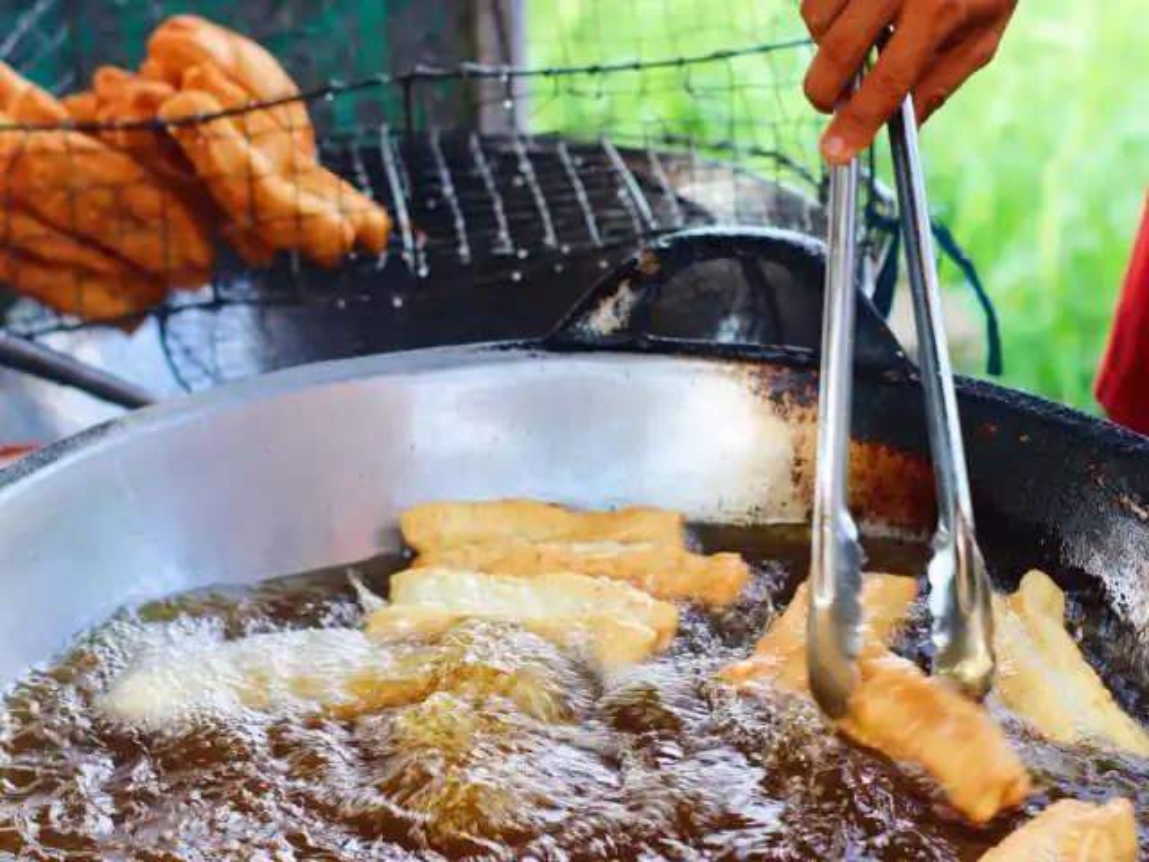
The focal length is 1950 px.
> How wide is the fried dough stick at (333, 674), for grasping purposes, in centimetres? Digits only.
3.5
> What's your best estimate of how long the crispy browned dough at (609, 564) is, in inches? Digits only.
6.0
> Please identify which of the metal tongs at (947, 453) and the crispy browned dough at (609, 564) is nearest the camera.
metal tongs
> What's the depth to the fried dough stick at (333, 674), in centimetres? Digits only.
80.2
